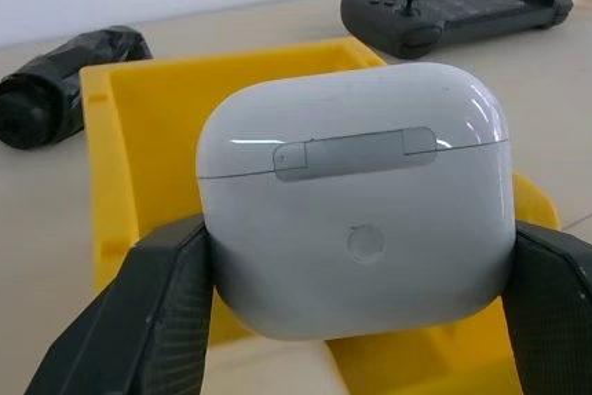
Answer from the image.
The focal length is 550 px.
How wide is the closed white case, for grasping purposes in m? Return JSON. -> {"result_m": 0.05}
